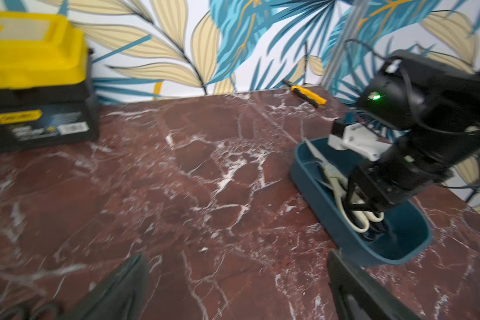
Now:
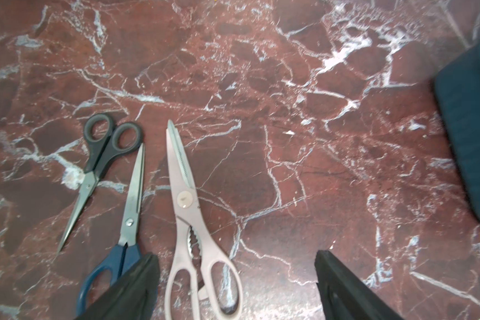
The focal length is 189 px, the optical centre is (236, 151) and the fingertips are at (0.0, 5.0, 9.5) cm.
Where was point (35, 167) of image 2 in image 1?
out of view
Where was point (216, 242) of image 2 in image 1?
out of view
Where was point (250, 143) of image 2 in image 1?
[172, 272]
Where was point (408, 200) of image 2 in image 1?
[303, 267]
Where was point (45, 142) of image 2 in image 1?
out of view
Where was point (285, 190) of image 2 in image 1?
[209, 305]
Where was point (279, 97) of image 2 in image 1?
[190, 222]
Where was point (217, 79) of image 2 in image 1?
[136, 226]
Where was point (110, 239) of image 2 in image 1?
out of view
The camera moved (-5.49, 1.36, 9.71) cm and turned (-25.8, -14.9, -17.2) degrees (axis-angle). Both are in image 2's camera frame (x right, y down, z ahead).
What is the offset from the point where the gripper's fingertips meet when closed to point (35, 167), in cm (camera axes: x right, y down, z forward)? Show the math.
In image 1: out of view, so can't triangulate
Depth by eye ≈ 20.1 cm
Right of the camera ≈ -21.6 cm
Down from the camera ≈ 1.6 cm
Offset = (right, down, depth) − fingertips = (-21.6, 1.6, 20.1) − (0.0, 5.0, 9.5) = (-21.6, -3.4, 10.6) cm
If I closed now, would that point be between the fingertips? no
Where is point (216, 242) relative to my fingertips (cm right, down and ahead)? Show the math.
In image 1: out of view, so can't triangulate
Depth by eye ≈ 20.0 cm
Right of the camera ≈ -2.1 cm
Down from the camera ≈ 9.0 cm
Offset = (right, down, depth) − fingertips = (-2.1, 9.0, 20.0) − (0.0, 5.0, 9.5) = (-2.1, 4.0, 10.5) cm
If I closed now, would that point be between the fingertips? no
